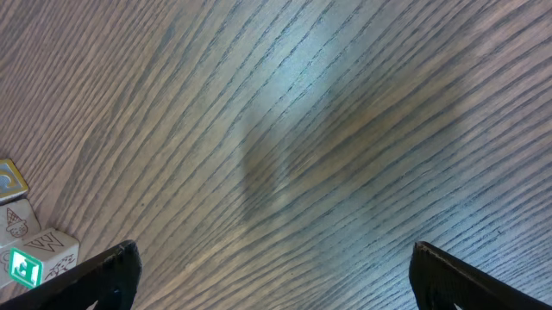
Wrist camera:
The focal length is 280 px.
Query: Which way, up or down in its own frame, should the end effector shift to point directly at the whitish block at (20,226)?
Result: down
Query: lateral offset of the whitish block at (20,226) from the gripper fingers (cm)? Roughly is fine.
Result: left: 21 cm
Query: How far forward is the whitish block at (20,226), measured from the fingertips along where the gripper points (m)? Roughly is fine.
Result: 0.11 m
